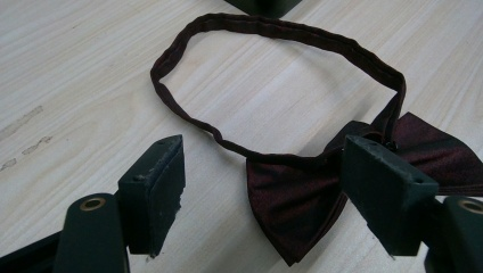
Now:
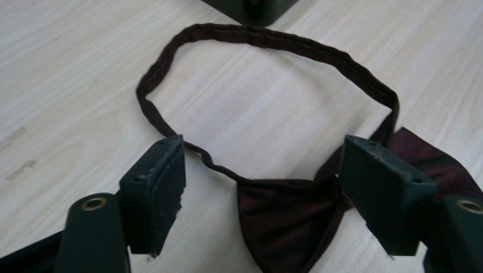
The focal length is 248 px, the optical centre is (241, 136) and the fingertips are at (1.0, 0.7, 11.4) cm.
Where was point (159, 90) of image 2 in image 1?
[172, 75]
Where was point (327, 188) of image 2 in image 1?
[335, 163]
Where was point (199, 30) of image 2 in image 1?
[212, 19]
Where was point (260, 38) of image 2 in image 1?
[270, 28]
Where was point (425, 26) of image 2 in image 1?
[430, 21]
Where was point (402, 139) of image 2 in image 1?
[408, 123]
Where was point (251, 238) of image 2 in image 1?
[260, 210]
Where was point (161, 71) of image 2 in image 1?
[174, 56]
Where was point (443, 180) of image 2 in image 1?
[449, 160]
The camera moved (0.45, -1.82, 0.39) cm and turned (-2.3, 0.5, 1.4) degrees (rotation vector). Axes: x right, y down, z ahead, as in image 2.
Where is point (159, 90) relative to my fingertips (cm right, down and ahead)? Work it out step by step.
Match in image 1: (172, 75)
Lens distortion: small
Without the rotation = (172, 75) rotated by (2.3, -0.5, -1.4) degrees = (167, 66)
Disparity in y = 66 - 90 = -24 px
Pixels from centre = 66 - 136 = -70 px
Depth = (focal length · move down - pixels from centre · move ahead) / disparity = (248 · (-1.82) - (-70) · 0.39) / (-24) = (-451.36 - (-27.3)) / (-24) = -424.06 / (-24) = 17.7 cm
Right of the camera = (x - centre x) · depth / focal length = (159 - 241) · 17.7 / 248 = -5.9 cm
Down from the camera = (y - centre y) · depth / focal length = (90 - 136) · 17.7 / 248 = -3.3 cm
From the fingertips = (right, down, depth) - fingertips = (-5.9, -3.3, 17.7) - (1.0, 0.7, 11.4) = (-6.9, -4.0, 6.3) cm
Between the fingers? no
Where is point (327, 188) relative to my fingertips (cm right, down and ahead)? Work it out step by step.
Match in image 1: (335, 163)
Lens distortion: small
Without the rotation = (335, 163) rotated by (2.3, -0.5, -1.4) degrees = (333, 151)
Disparity in y = 151 - 188 = -37 px
Pixels from centre = 151 - 136 = 15 px
Depth = (focal length · move down - pixels from centre · move ahead) / disparity = (248 · (-1.82) - 15 · 0.39) / (-37) = (-451.36 - 5.85) / (-37) = -457.21 / (-37) = 12.4 cm
Right of the camera = (x - centre x) · depth / focal length = (327 - 241) · 12.4 / 248 = 4.3 cm
Down from the camera = (y - centre y) · depth / focal length = (188 - 136) · 12.4 / 248 = 2.6 cm
From the fingertips = (right, down, depth) - fingertips = (4.3, 2.6, 12.4) - (1.0, 0.7, 11.4) = (3.3, 1.9, 1.0) cm
Between the fingers? no
